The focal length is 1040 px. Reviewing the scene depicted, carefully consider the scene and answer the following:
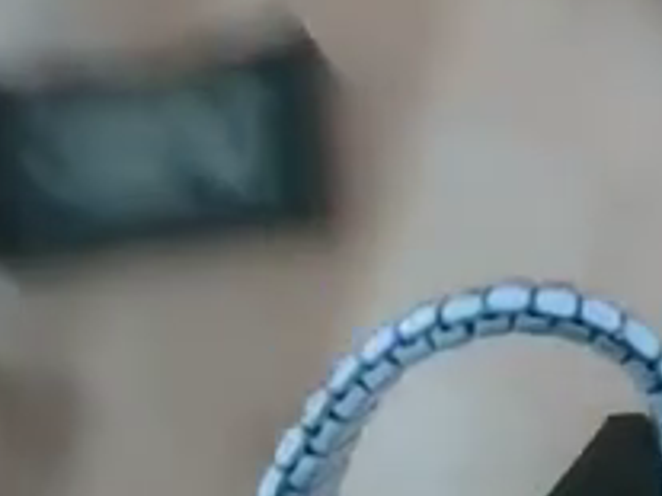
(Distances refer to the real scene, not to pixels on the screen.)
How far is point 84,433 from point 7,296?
0.103 ft

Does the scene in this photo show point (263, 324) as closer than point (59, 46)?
Yes

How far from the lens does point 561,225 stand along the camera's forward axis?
0.583 feet

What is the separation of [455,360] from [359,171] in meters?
0.040

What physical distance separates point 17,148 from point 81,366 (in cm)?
4.0

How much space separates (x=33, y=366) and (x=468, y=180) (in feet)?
0.281

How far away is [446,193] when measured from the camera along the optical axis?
18.7 centimetres

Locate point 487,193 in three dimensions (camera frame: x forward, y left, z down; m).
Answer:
(0.184, -0.028, -0.010)

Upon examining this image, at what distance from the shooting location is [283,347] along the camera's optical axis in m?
0.190

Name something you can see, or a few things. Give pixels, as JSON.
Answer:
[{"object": "blue-and-white braided band", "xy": [561, 308]}]

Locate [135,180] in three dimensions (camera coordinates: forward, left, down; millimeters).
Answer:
(194, 32, -12)

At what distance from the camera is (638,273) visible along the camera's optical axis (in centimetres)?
17.1

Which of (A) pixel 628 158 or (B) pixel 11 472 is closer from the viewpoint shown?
(A) pixel 628 158

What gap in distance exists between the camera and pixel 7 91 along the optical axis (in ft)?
0.682

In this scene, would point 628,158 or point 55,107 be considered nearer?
point 628,158

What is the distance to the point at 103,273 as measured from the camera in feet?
0.673

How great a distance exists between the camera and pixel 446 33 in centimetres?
19.6

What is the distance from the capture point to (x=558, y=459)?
16.7cm
